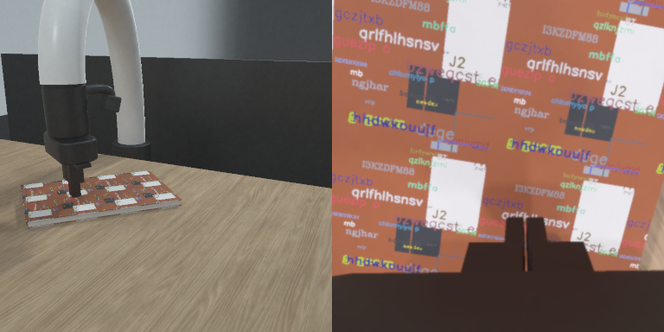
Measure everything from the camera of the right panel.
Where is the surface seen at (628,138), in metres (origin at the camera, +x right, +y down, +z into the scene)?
(0.053, -0.011, 0.130)

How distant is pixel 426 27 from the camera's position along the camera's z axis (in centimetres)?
12.4

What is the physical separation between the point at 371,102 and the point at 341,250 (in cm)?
6.7

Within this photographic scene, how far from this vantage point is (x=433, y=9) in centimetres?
12.3

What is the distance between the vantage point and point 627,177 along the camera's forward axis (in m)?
0.135

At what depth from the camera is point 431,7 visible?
123 mm

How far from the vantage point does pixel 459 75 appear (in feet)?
0.421

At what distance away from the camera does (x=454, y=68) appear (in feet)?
0.419

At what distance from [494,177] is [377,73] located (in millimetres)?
61

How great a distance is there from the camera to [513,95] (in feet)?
0.423

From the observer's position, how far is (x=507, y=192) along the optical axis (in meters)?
0.139

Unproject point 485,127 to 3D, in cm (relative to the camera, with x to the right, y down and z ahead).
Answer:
(-0.5, -1.5, 13.3)

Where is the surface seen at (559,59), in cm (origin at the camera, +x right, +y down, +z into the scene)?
(2.3, -4.1, 12.4)

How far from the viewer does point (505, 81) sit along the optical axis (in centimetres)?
12.8

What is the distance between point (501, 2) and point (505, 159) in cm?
5.9
